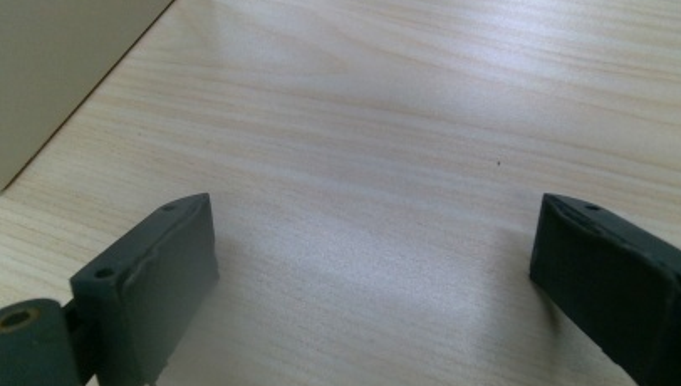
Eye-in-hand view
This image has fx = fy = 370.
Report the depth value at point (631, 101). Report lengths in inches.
5.1 inches or so.
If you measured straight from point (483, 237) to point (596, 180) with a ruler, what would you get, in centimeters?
My estimate is 4.4 centimeters.
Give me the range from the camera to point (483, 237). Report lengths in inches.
I'd estimate 4.2 inches.
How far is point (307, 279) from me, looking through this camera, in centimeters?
Roughly 10.0 centimeters from the viewpoint.
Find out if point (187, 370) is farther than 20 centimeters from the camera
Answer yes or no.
no
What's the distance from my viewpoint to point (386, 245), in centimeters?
Close to 10.5 centimeters.
